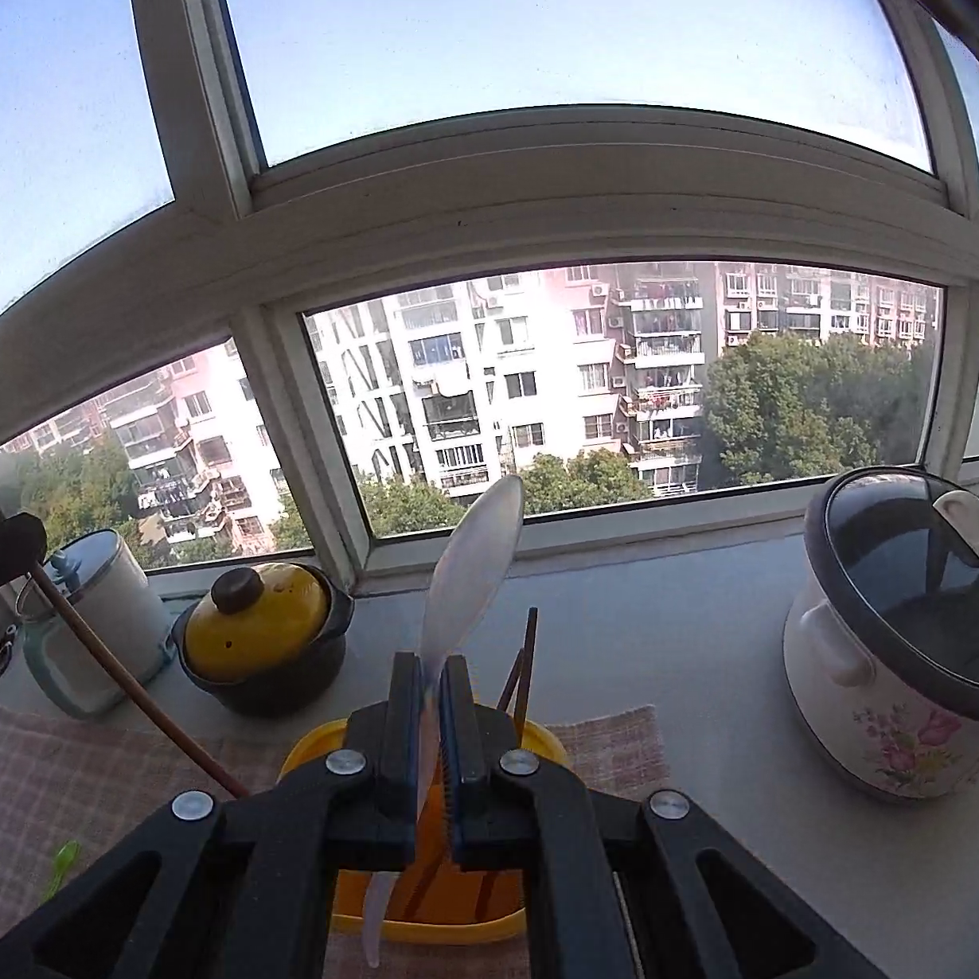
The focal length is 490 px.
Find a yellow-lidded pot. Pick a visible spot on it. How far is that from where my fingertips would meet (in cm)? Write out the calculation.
Where the fingertips would meet: pixel (424, 673), depth ≈ 12.9 cm
Yellow-lidded pot: pixel (264, 613), depth ≈ 41.2 cm
Ahead = object depth − fingertip depth = 41.2 − 12.9 = 28.3 cm
Right of the fingertips ≈ -13.8 cm
Down from the fingertips ≈ 3.0 cm
Straight-line distance = √(ahead² + right² + down²) = √(28.3² + (-13.8)² + 3.0²) = 31.6 cm
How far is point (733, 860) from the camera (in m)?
0.050
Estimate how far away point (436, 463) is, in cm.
53.4
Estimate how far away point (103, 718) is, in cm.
46.3
